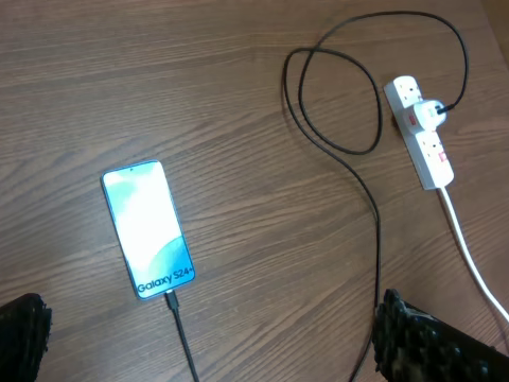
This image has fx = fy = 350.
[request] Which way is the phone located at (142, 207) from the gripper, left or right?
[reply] left
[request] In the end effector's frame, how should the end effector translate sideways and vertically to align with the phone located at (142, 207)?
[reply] 91 mm left, then 130 mm down
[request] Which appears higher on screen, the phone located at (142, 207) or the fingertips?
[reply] the phone located at (142, 207)
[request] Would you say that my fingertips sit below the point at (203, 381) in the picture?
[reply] no
